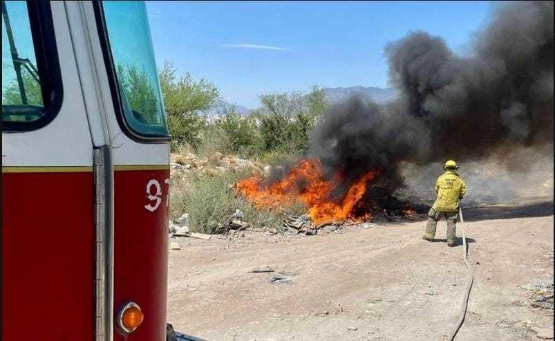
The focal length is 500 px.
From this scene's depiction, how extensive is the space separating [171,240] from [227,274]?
9.07ft

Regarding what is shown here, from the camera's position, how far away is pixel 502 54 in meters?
12.4

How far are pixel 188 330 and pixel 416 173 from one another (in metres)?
12.8

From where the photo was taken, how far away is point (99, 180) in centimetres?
187

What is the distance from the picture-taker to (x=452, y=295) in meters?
6.14

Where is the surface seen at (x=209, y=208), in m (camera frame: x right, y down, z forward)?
(-1.47, 0.82, 10.74)

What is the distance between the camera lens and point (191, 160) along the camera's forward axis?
20.4m

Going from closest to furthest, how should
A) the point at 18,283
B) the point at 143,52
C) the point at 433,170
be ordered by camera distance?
the point at 18,283
the point at 143,52
the point at 433,170

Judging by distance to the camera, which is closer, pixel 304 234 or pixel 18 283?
pixel 18 283

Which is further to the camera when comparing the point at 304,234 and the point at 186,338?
the point at 304,234

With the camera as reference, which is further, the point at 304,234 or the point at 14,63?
the point at 304,234

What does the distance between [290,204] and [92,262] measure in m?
11.1

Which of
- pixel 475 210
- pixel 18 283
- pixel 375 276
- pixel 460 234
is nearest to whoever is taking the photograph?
pixel 18 283

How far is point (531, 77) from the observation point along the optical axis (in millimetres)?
8195

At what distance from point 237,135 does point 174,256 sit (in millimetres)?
16050

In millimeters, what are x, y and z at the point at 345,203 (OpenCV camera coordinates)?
(1835, 880, 13570)

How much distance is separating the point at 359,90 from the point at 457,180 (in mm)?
8391

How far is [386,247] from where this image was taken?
29.3 ft

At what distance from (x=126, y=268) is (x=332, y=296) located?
4.52 meters

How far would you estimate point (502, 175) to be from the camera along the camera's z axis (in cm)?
2016

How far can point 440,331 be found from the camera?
4.96 metres

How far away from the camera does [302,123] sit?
22828 mm

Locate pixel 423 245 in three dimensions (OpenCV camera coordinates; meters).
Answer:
(2.64, 1.35, 9.07)
